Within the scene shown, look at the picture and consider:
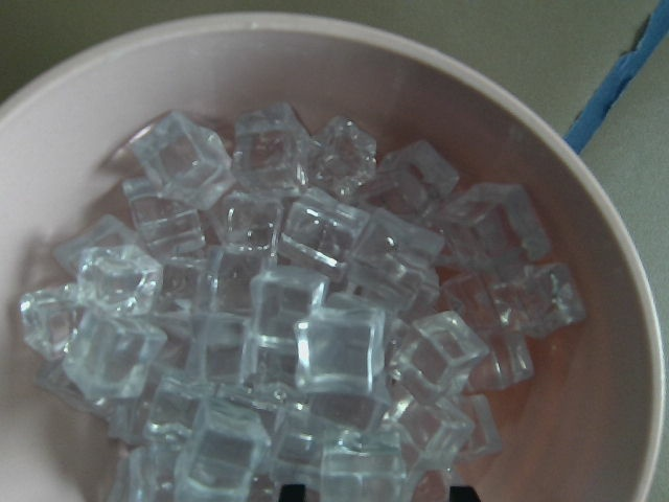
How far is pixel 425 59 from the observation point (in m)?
0.107

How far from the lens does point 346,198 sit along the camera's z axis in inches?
6.40

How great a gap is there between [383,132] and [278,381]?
0.090 m

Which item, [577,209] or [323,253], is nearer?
[577,209]

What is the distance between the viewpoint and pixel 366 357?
13.2cm

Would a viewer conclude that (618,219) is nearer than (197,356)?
Yes

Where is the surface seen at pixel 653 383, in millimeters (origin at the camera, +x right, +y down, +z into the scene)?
(80, 34, 121)

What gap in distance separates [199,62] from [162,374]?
0.100 meters

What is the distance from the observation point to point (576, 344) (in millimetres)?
149

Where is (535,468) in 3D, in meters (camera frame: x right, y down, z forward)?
(0.068, 0.074, 0.164)

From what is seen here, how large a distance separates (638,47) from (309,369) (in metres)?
0.189

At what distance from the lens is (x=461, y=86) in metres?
0.111

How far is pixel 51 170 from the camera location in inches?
5.47

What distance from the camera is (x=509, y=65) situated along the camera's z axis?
0.202 m

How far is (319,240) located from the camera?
0.161 metres

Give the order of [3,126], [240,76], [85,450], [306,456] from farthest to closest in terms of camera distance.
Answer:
[85,450] > [306,456] > [240,76] > [3,126]

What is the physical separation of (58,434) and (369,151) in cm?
15.1

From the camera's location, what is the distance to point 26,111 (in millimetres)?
112

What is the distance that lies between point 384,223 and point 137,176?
3.33 inches

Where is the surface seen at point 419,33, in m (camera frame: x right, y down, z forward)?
(0.035, -0.089, 0.200)

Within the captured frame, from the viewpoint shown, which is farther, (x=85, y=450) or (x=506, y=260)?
(x=85, y=450)

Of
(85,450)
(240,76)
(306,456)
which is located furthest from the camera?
(85,450)

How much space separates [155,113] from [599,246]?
13.0cm
